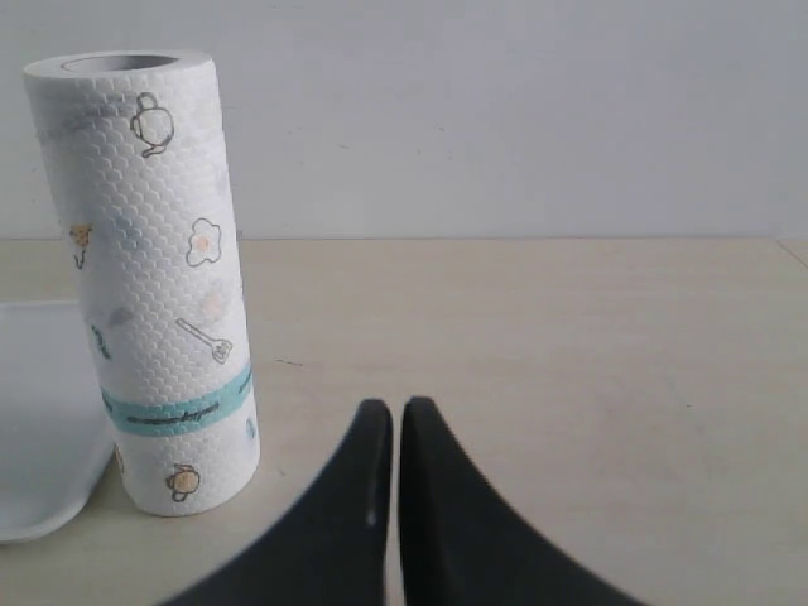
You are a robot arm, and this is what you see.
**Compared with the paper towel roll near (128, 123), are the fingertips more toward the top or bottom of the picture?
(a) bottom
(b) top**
a

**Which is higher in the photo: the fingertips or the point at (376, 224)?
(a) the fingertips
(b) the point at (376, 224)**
b

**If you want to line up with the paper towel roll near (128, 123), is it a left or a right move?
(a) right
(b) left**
b

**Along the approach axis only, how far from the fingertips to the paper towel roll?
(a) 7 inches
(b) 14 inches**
a

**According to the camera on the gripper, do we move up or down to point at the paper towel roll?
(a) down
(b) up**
b

